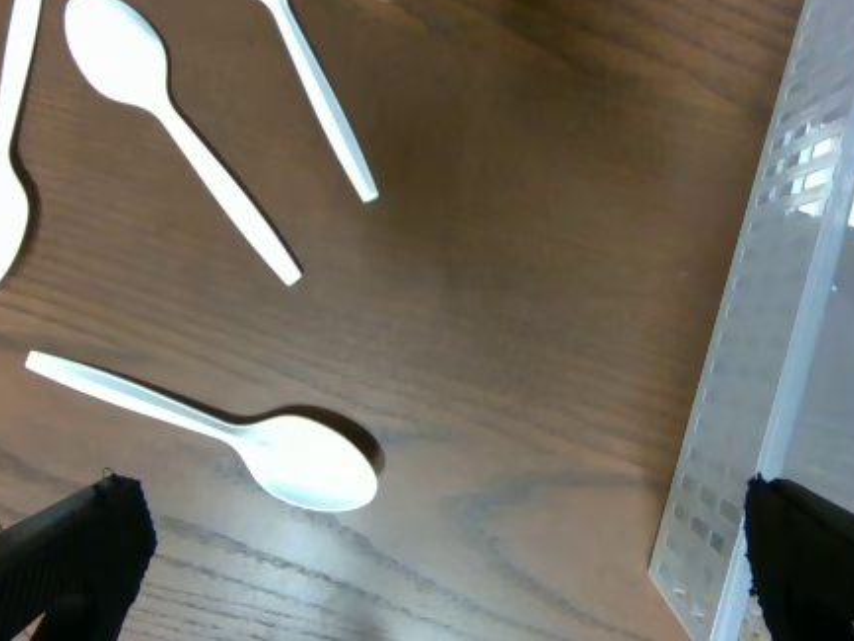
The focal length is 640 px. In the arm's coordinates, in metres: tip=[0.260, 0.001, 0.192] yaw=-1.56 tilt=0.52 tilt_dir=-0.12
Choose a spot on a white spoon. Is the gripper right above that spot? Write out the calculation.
White spoon: pixel (231, 432)
Spot straight below the gripper: (405, 385)
Offset right in the picture: about -0.077 m
Offset up in the picture: about -0.021 m
Picture right, in the arm's axes = (cos(yaw), sin(yaw)) = (cos(-1.56), sin(-1.56)) = (0.011, -1.000)
Picture up, in the arm's axes = (-sin(yaw), cos(yaw)) = (1.000, 0.011)
Move = offset right * picture right + offset up * picture up = -0.077 * (0.011, -1.000) + (-0.021) * (1.000, 0.011) = (-0.022, 0.077) m
Goal = tip + move = (0.260, 0.001) + (-0.022, 0.077) = (0.238, 0.078) m
Length of the move = sqrt((-0.022)^2 + 0.077^2) = 0.080 m
Lined up (within 0.02 m)? 0.080 >= 0.02, so no
